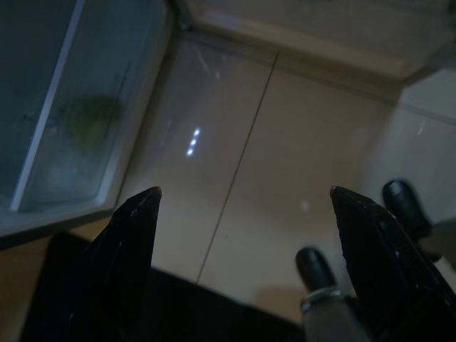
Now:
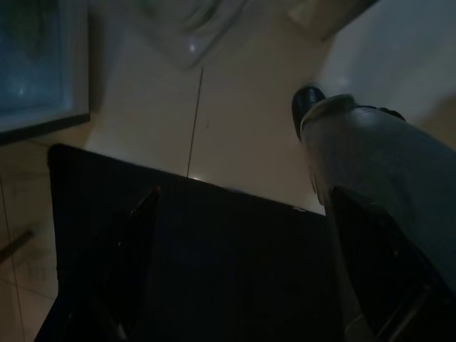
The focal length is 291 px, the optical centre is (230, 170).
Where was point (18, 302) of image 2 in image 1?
out of view
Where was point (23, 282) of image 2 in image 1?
out of view
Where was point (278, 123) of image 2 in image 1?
[289, 260]
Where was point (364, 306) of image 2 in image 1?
on the gripper
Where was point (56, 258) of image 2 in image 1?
out of view
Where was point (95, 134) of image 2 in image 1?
hidden
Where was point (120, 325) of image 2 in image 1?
on the gripper
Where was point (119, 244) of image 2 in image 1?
on the gripper
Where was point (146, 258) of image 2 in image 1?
on the gripper
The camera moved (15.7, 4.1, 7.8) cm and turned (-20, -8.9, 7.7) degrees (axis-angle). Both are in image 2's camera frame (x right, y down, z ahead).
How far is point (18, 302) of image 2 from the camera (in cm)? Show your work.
In image 1: out of view, so can't triangulate
Estimated depth ≈ 97.8 cm
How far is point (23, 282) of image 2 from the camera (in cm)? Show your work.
In image 1: out of view, so can't triangulate
Estimated depth ≈ 94.3 cm
